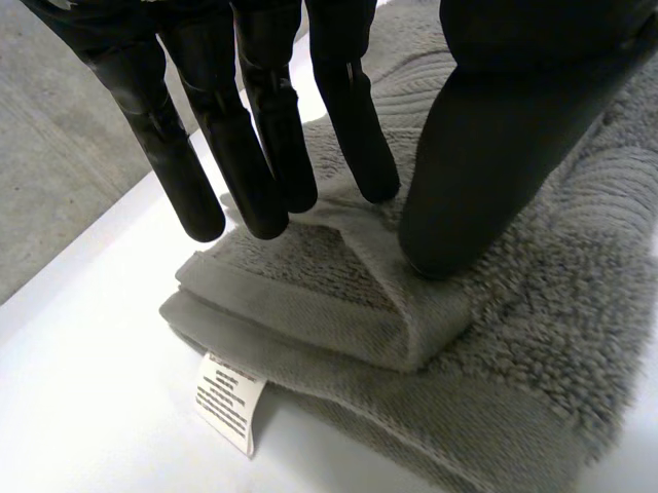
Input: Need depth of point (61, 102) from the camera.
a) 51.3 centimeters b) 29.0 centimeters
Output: a
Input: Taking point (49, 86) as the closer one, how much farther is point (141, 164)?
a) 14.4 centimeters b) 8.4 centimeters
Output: b
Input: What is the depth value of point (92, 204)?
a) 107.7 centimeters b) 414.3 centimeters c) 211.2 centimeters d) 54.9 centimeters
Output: d
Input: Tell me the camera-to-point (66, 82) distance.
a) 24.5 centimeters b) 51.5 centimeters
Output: b
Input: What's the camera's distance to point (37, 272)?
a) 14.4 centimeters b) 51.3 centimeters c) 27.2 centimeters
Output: b
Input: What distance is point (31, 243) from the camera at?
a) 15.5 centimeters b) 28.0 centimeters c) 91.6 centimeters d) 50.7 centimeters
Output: d
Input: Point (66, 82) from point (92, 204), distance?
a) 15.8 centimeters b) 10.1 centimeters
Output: a
